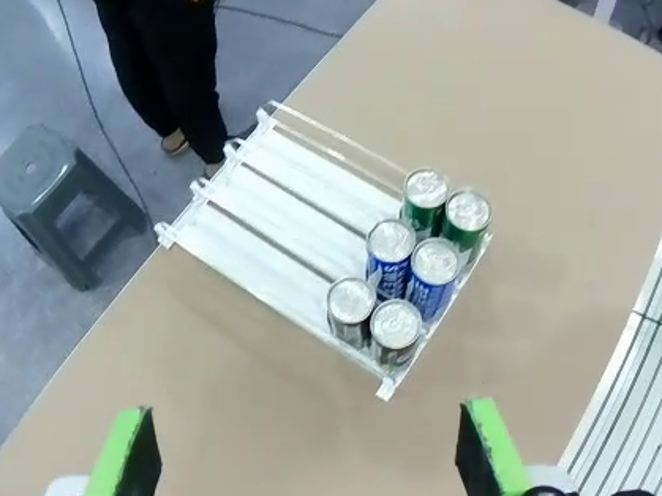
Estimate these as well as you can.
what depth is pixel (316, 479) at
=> approximately 63.4 cm
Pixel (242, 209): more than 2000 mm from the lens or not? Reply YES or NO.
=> NO
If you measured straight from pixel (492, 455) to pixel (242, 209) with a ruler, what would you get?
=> approximately 69.2 cm
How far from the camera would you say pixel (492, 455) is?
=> approximately 11.7 cm
